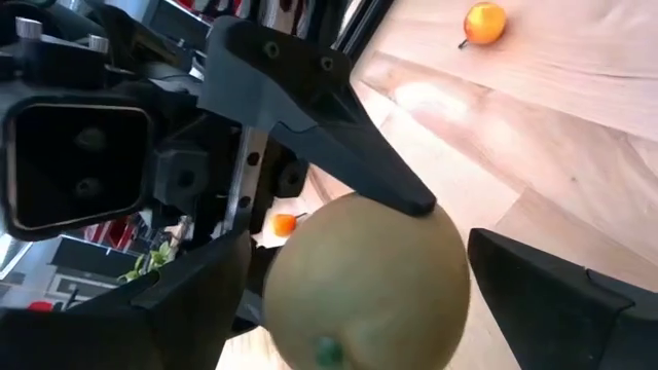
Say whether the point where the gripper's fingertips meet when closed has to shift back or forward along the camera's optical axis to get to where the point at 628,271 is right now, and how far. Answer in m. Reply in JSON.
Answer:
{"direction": "forward", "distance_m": 0.034}

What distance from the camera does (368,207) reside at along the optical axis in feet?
0.278

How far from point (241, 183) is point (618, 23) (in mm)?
229

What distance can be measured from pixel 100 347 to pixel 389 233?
0.056 meters

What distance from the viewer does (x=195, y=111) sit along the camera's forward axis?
0.133 metres

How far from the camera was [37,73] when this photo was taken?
103 millimetres

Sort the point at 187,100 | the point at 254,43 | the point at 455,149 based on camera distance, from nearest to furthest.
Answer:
1. the point at 254,43
2. the point at 187,100
3. the point at 455,149

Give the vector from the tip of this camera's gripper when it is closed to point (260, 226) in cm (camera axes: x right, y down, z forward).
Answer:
(-4.5, -0.1, 5.3)

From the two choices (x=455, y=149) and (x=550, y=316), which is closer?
(x=550, y=316)

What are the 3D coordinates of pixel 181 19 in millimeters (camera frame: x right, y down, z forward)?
(-1829, -2065, 4018)

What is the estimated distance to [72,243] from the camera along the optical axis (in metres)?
4.530

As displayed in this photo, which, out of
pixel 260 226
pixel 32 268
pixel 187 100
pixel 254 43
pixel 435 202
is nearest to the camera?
pixel 435 202

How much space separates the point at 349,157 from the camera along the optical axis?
9.1cm

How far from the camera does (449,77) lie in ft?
0.977

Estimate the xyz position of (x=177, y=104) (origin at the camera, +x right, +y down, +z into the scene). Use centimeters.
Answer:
(-5.9, -3.2, 12.8)

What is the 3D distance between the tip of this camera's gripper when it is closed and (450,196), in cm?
15.6

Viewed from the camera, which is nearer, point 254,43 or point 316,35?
point 254,43

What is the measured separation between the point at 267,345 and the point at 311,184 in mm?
208

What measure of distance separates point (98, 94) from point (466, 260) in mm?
125

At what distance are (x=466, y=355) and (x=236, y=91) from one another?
185 mm

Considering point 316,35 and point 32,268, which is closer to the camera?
point 316,35

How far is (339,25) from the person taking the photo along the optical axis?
14.5 centimetres

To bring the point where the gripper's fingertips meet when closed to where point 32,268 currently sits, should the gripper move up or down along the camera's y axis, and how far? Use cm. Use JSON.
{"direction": "down", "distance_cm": 104.8}

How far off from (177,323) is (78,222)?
0.078m

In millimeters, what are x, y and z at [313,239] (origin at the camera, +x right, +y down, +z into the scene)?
(-4, 12, 79)

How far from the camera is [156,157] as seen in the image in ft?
0.420

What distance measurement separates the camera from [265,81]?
0.102 meters
